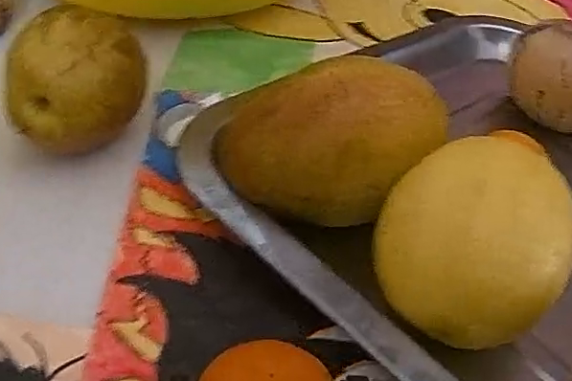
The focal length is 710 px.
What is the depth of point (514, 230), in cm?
17.3
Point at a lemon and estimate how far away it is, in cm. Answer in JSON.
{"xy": [474, 238], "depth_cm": 17.2}
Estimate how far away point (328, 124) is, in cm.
20.3
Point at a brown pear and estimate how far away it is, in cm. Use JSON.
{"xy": [73, 80], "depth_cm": 22.2}
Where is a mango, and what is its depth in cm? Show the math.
Position in the image: (331, 138)
Endpoints: (235, 189), (444, 99)
Apparent span = √((444 - 235)² + (189 - 99)²) = 228 px
Actual span ≈ 7.1 cm
Distance from the camera = focal length × actual span / apparent span = 710 × 7.1 / 228 = 22.1 cm
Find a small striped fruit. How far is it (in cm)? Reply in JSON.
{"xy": [562, 76], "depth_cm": 26.6}
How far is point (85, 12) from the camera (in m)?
0.23
